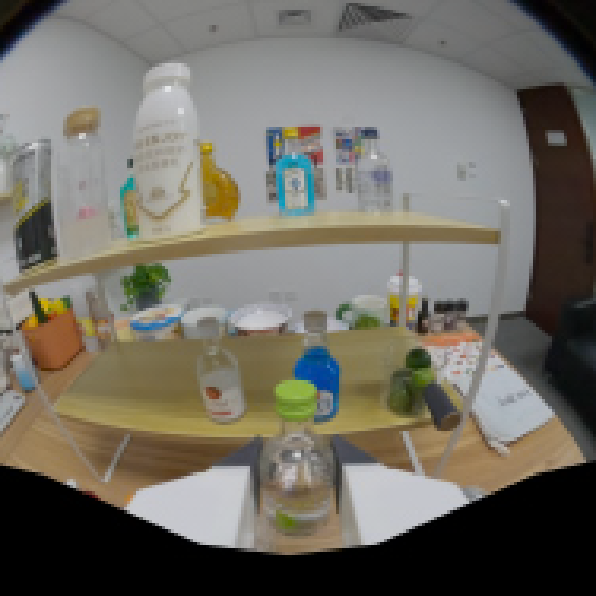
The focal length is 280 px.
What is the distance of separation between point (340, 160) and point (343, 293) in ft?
3.304

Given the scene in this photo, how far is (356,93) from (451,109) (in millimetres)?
853

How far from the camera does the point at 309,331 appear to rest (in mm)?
213

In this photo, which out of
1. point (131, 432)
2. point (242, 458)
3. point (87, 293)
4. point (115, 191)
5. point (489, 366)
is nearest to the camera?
point (242, 458)

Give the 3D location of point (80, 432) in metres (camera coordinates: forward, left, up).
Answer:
(0.363, 0.424, -0.262)

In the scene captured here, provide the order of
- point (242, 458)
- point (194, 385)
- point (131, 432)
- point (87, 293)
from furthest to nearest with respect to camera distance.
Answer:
point (87, 293) > point (194, 385) > point (131, 432) > point (242, 458)

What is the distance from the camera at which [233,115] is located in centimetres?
164.9

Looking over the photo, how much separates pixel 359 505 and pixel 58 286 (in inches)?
56.26

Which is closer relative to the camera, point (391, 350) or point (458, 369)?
point (391, 350)

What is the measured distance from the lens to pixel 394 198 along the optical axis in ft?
6.188

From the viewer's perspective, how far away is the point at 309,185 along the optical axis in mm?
267

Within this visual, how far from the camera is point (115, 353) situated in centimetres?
36.0

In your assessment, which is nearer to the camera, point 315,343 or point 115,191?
point 315,343

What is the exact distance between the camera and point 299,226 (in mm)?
163

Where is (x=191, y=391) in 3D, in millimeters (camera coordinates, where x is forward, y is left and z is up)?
(279, 117, -104)

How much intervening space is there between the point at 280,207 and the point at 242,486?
0.253 m

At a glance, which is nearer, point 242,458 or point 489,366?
point 242,458

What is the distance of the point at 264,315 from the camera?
2.262 feet

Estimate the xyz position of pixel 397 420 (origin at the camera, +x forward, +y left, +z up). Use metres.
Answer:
(0.224, -0.092, -0.111)

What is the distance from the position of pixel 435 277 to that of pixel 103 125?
269.1 cm

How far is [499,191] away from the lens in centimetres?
184.7

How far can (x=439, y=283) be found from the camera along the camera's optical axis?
7.008ft

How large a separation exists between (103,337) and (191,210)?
682mm
